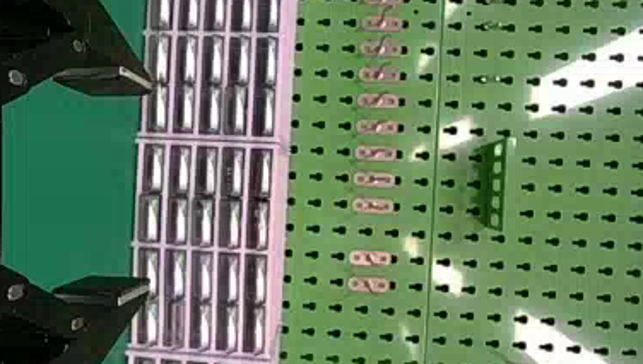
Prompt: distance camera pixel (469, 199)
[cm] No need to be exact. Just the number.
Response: 70

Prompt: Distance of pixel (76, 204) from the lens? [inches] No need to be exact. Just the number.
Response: 18

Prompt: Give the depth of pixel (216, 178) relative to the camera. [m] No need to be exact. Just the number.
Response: 0.56

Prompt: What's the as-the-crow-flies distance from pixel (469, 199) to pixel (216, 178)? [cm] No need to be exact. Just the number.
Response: 46

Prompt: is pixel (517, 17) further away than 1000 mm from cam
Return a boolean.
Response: False

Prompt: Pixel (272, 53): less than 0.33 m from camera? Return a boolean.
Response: False

